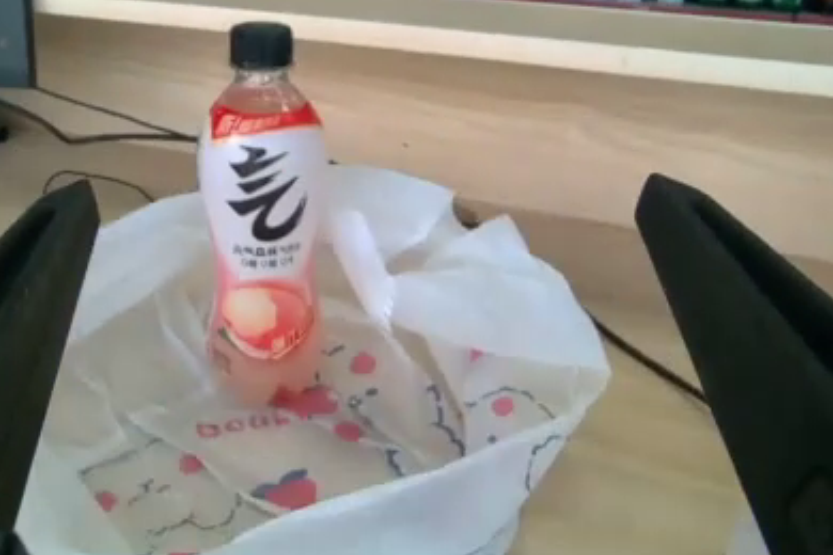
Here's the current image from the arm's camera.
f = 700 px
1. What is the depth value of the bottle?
Roughly 34 centimeters from the viewpoint.
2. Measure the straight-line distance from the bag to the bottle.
It comes to 14 centimeters.
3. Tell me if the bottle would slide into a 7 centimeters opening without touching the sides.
Yep.
